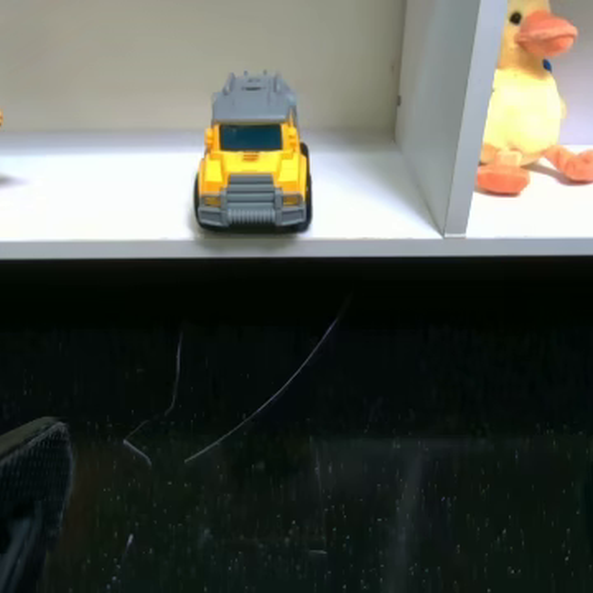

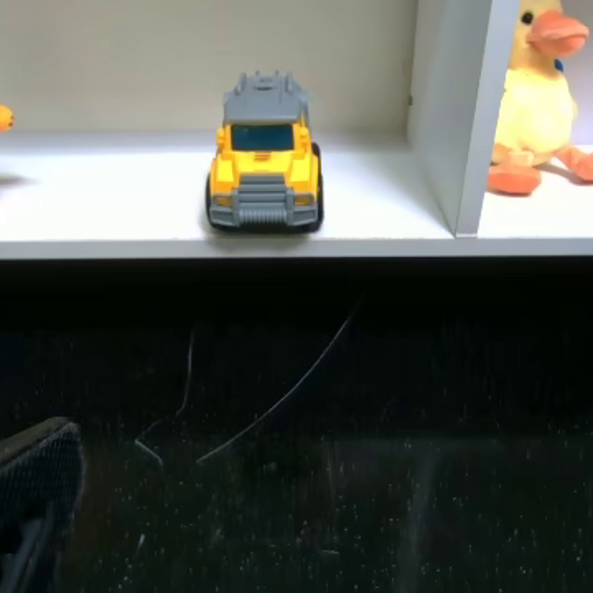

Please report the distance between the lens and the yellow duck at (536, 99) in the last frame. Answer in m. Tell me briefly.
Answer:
Close to 0.337m.
